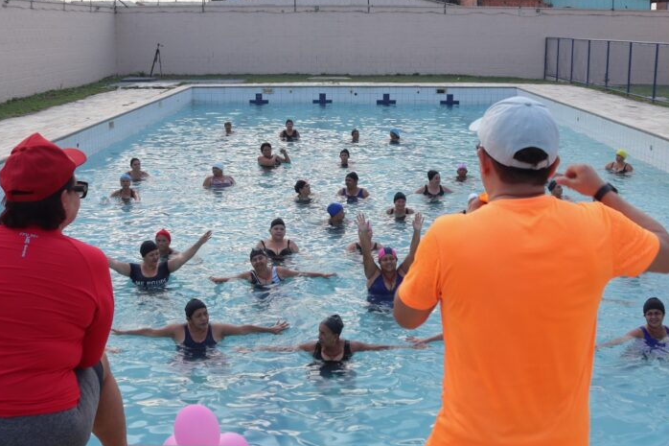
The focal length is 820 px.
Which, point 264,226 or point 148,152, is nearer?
point 264,226

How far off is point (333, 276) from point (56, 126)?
10255 mm

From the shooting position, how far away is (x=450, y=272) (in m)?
2.12

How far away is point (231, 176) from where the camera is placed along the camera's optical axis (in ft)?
49.9

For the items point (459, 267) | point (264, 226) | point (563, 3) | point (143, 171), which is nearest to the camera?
point (459, 267)

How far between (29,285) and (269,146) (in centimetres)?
1386

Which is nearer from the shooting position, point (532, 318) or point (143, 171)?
point (532, 318)

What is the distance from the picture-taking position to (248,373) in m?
7.18

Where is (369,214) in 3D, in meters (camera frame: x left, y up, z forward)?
(-0.54, 0.13, 12.68)

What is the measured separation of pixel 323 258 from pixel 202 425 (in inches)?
258

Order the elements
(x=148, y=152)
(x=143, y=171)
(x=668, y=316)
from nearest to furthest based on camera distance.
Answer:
(x=668, y=316) < (x=143, y=171) < (x=148, y=152)

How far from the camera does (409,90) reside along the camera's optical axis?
1043 inches

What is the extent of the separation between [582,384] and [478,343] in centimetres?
34

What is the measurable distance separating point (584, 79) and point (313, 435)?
90.4 ft

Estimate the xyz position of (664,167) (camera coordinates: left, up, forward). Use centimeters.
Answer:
(-619, 104, 1539)

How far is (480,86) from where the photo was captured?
2640cm

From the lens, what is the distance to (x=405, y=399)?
6754 millimetres

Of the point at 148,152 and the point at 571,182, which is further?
the point at 148,152

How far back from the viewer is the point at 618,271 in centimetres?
224

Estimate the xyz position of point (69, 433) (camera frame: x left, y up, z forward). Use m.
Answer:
(0.79, -0.62, 2.44)

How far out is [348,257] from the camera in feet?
34.3

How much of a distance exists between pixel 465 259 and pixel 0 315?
4.32ft

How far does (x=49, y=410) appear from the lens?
2387 millimetres
